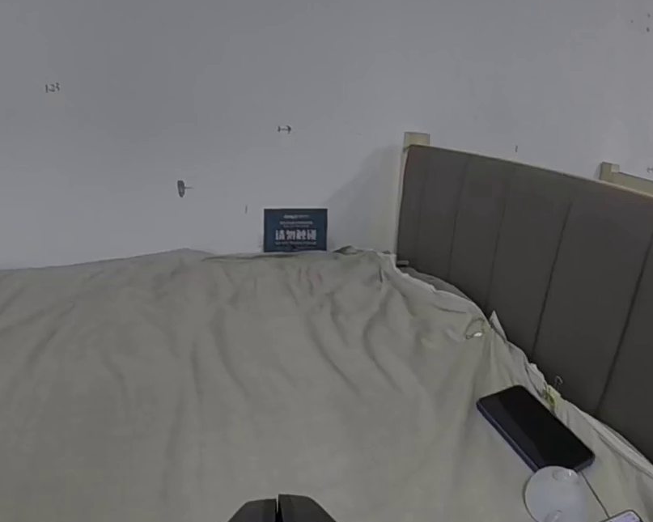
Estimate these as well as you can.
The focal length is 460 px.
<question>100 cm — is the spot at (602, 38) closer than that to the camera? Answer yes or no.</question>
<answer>No.</answer>
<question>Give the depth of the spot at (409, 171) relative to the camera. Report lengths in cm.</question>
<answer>116.6 cm.</answer>
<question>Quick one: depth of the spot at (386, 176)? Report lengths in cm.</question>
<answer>130.3 cm.</answer>
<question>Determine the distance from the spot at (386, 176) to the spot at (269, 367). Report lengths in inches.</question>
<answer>31.8 in.</answer>
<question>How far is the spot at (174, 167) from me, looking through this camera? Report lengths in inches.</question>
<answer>45.2 in.</answer>
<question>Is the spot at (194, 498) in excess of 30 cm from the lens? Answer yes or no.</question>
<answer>Yes.</answer>
